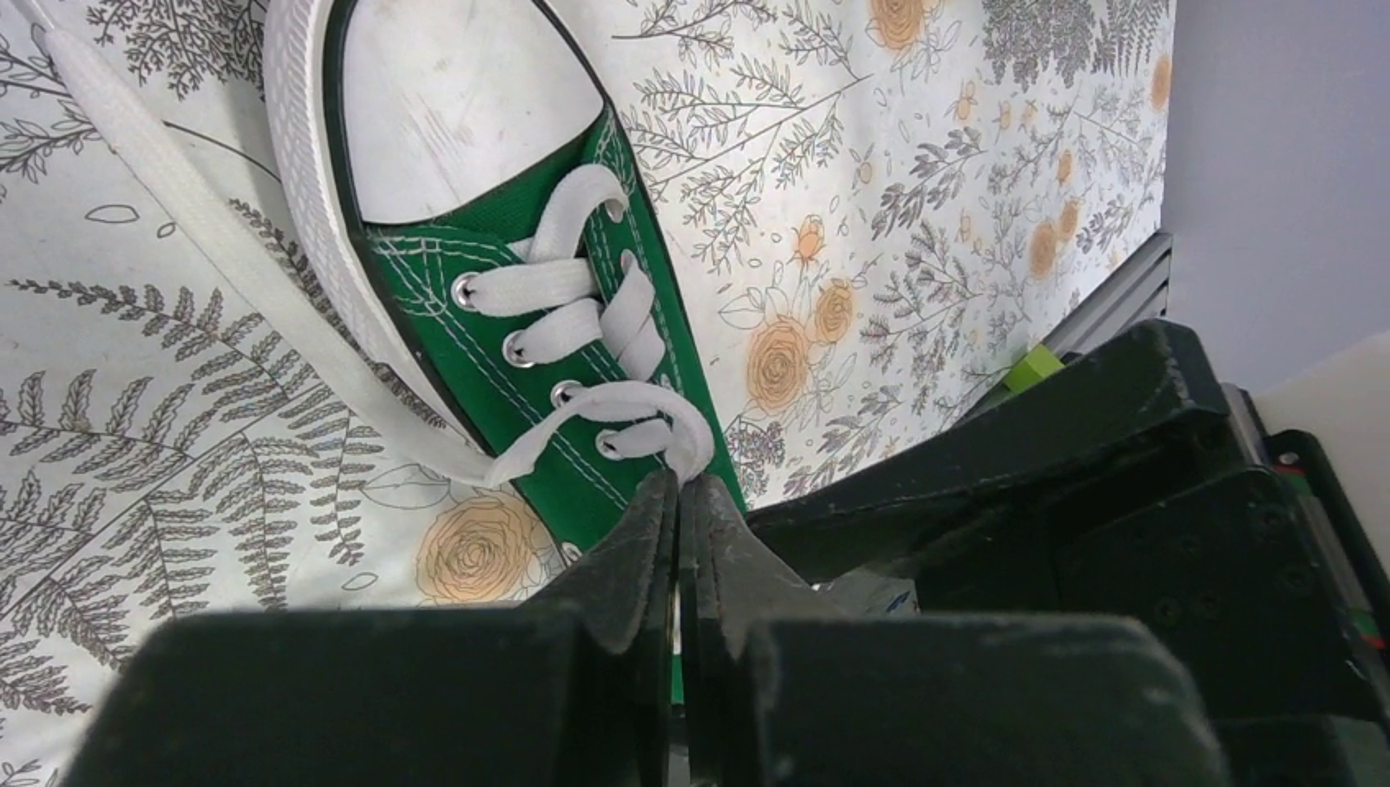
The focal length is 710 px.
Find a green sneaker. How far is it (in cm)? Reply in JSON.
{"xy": [471, 205], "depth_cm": 15.6}
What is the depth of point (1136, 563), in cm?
13.4
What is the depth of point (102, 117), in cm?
14.5
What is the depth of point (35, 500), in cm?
15.0
